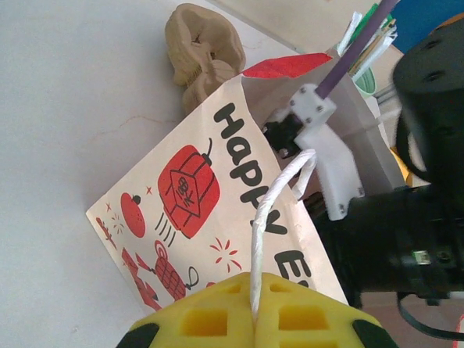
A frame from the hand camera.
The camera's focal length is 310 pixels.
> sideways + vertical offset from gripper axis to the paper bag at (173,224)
Left: 4.9 centimetres, down: 3.6 centimetres
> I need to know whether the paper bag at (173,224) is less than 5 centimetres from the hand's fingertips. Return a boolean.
False
